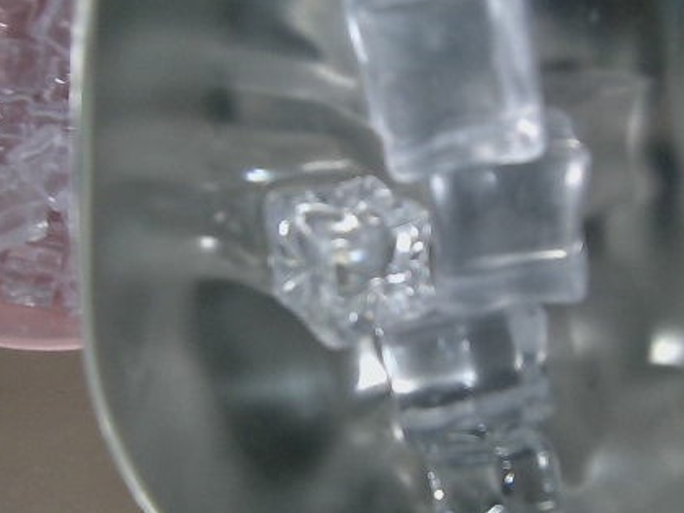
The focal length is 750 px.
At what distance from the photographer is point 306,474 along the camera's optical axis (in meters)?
0.186

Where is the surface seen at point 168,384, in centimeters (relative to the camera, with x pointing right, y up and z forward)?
(-4.0, -3.0, 18.0)

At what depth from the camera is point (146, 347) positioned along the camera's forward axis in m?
0.179

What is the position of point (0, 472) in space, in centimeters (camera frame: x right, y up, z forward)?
(-15.3, -9.8, 35.0)

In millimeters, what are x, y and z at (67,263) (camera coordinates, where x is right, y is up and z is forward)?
(-104, -3, 298)

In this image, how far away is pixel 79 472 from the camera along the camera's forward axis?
350mm

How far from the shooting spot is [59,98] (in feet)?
0.977

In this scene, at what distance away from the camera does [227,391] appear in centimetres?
18.8

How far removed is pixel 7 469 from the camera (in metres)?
0.350

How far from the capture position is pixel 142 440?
6.76 inches

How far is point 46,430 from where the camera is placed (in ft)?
1.152

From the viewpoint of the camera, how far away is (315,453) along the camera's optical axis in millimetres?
189

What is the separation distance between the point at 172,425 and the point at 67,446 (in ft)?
0.652

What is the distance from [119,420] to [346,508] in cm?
5.7

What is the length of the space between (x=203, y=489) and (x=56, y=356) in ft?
0.670
